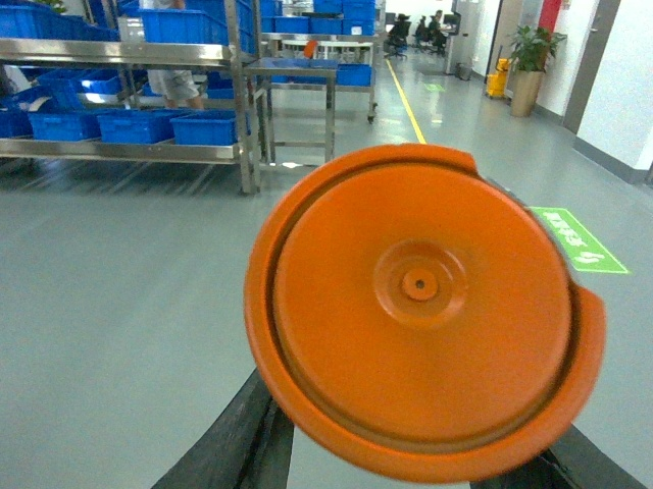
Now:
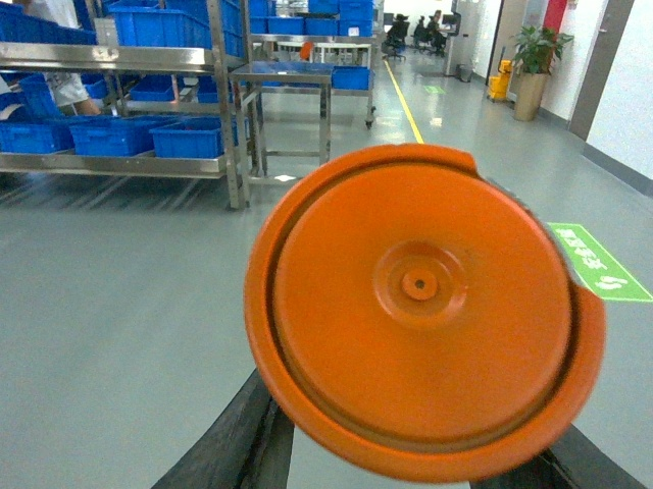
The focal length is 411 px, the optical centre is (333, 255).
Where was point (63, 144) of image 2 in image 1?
[91, 132]
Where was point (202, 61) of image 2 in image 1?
[220, 56]
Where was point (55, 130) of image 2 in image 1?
[83, 120]
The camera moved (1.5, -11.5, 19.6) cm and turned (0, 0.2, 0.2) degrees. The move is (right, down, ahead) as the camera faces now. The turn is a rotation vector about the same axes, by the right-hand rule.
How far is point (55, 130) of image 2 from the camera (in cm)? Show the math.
In image 1: (83, 120)
Lens distortion: small
Corrected for the turn = (83, 120) rotated by (0, -0.2, -0.2) degrees = (81, 121)
Disparity in x = 81 - 55 = 26 px
Pixels from centre = 81 - 333 = -252 px
Depth = (focal length * move right - pixels from centre * move ahead) / disparity = (411 * 1.5 - (-252) * 19.6) / 26 = (616.5 - (-4939.2)) / 26 = 5555.7 / 26 = 213.7 cm
